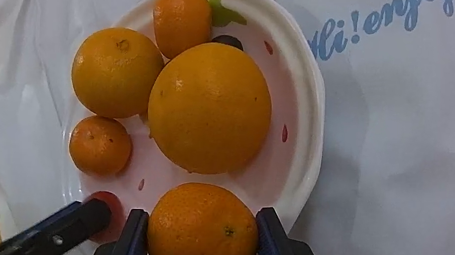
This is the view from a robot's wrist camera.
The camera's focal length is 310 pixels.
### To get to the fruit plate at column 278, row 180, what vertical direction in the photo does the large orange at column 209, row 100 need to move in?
Down.

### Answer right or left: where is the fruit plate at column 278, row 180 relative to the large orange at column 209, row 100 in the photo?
Right.

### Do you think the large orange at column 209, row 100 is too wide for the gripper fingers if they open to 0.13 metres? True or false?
False.

